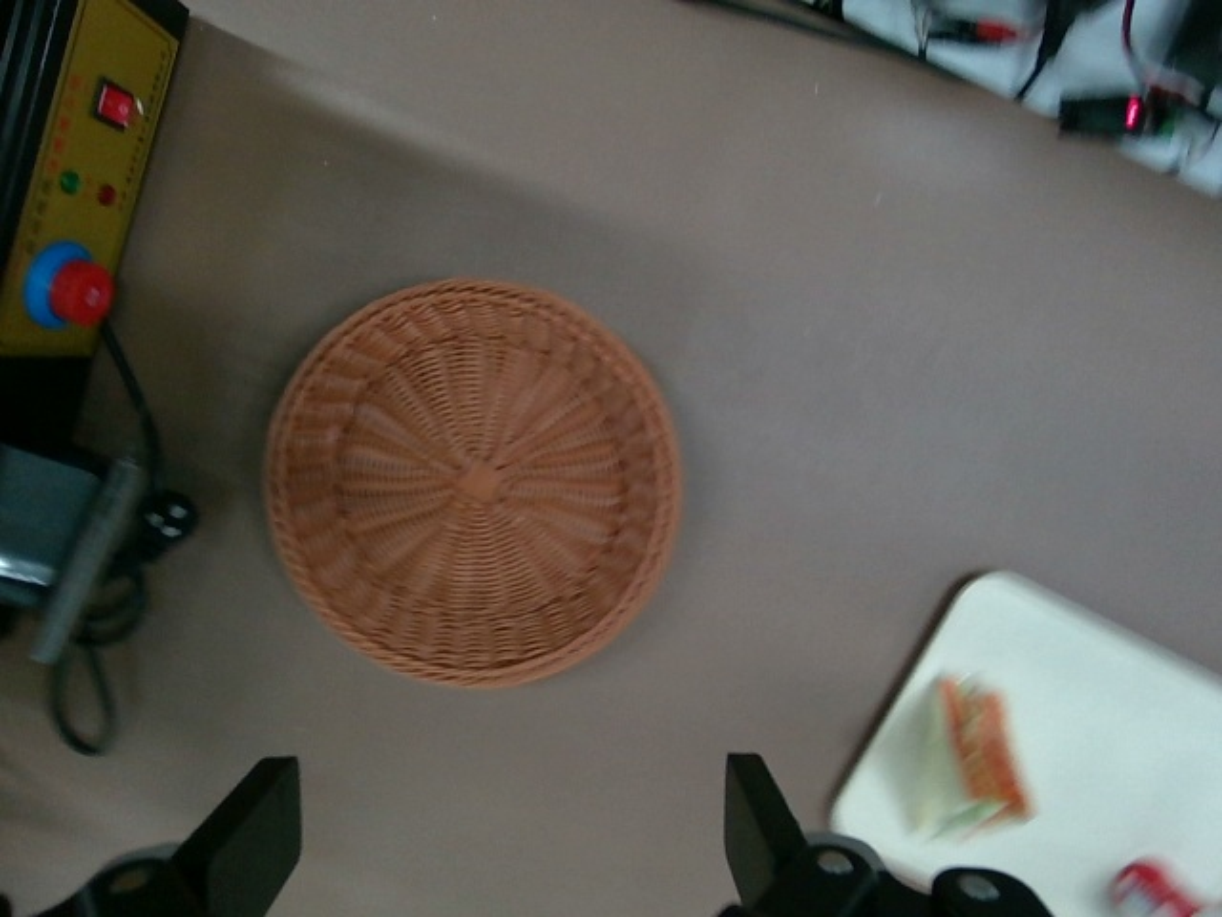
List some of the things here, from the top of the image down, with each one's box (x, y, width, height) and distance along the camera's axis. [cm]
yellow control box: [0, 0, 178, 357]; 46.1 cm
round wicker basket: [265, 281, 415, 405]; 56.5 cm
white tray: [831, 573, 391, 344]; 63.1 cm

